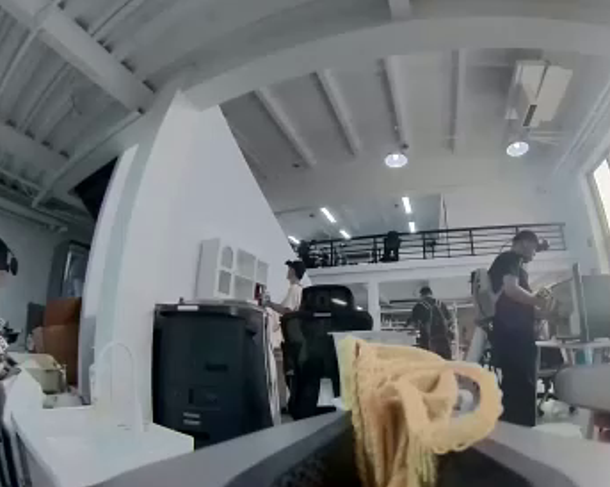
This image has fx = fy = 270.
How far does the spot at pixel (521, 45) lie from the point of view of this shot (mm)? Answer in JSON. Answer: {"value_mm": 1001}
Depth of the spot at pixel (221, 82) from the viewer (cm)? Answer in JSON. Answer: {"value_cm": 165.3}
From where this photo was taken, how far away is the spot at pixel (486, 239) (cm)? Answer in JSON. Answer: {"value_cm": 519.4}
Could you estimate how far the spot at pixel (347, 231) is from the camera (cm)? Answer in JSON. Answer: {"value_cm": 782.4}
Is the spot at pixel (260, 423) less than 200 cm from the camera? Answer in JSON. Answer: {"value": true}
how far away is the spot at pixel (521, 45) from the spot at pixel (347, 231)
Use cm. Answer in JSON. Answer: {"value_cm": 687.2}
